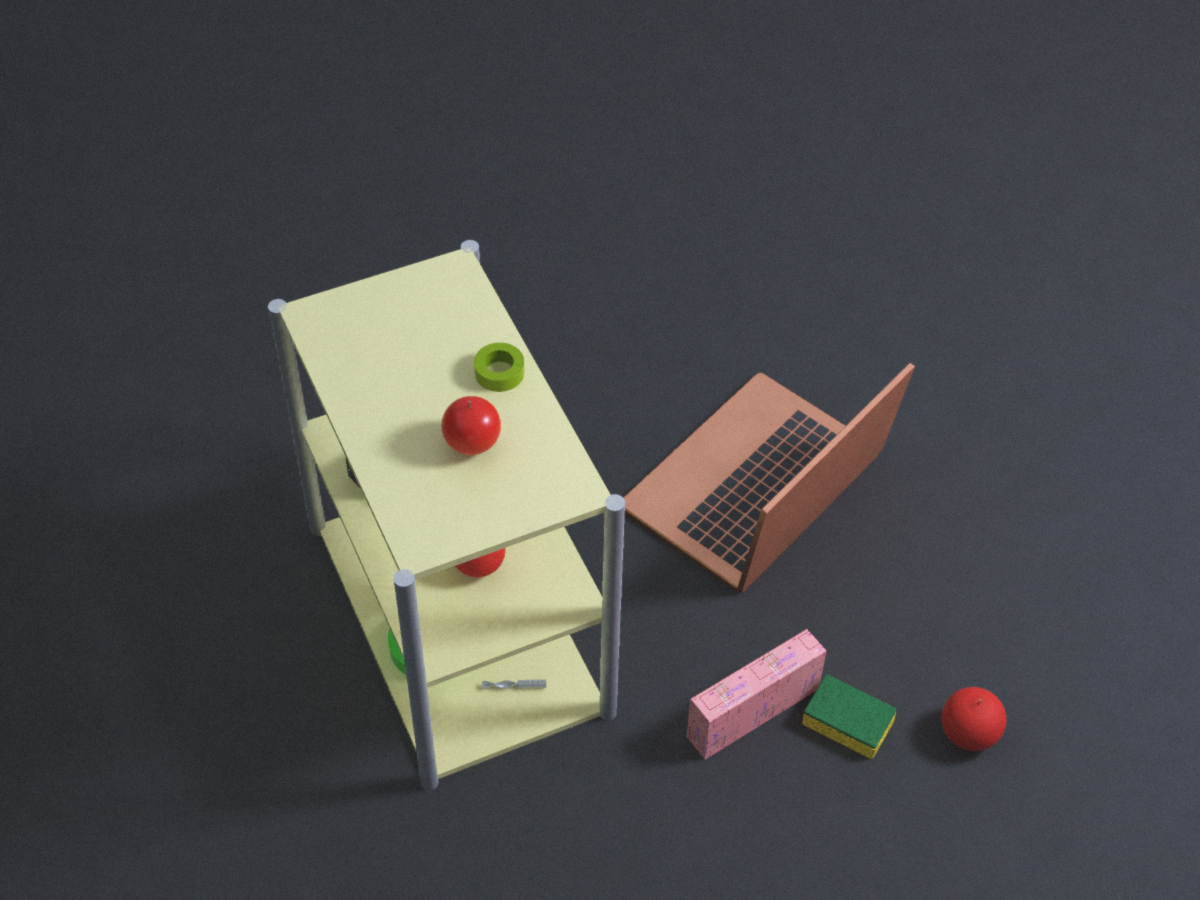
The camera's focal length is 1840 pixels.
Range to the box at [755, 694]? It's roughly 2.15 meters from the lens.
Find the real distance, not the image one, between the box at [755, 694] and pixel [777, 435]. Straight line: 0.46 meters.
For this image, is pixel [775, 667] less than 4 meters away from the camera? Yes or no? yes
